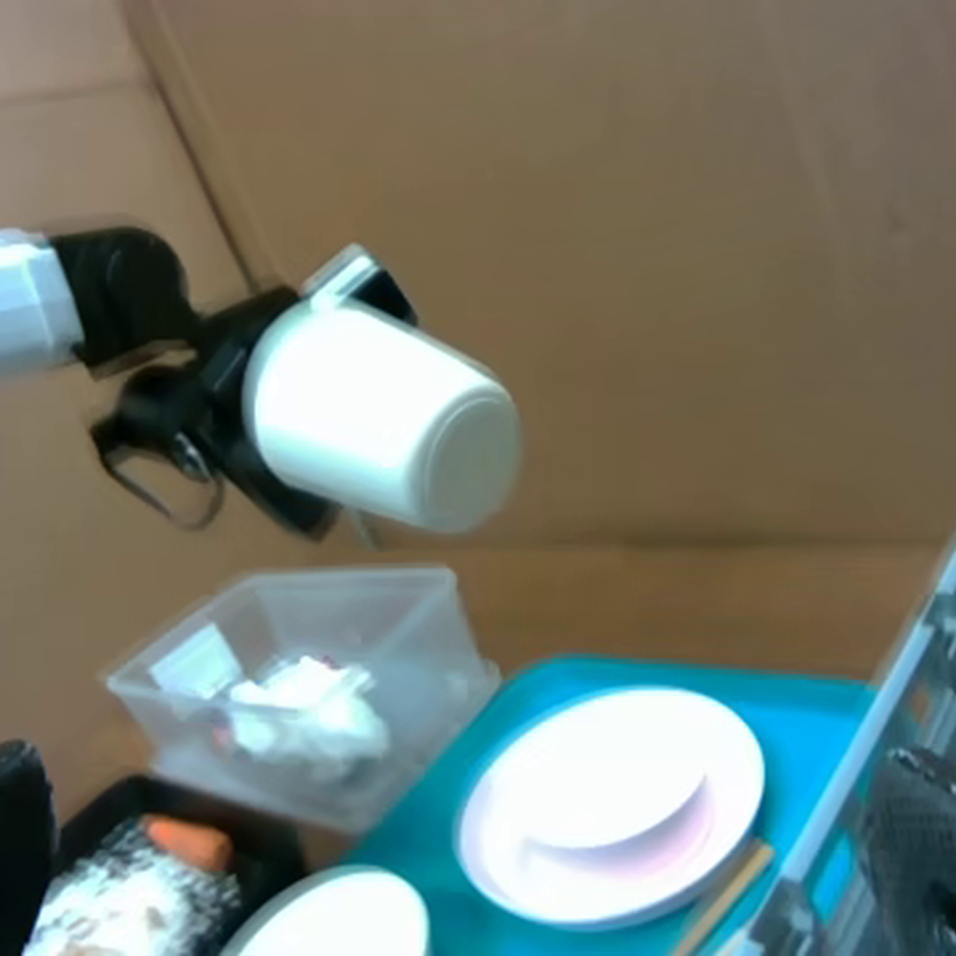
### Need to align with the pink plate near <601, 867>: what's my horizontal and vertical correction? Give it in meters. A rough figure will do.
right 0.07 / down 0.31

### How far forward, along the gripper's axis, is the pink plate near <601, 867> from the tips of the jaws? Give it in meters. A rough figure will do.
0.26

